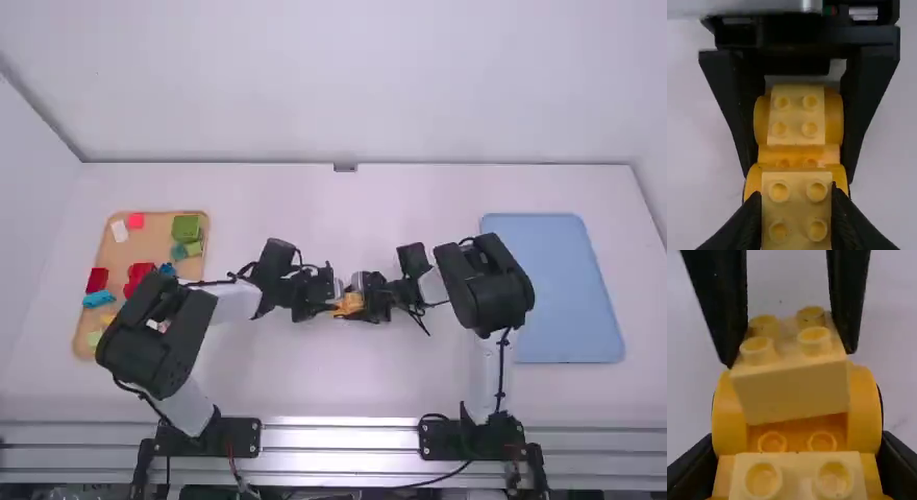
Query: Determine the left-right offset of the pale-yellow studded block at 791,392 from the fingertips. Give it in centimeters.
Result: Left: 0.3 centimeters
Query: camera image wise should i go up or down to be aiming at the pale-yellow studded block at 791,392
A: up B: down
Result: A
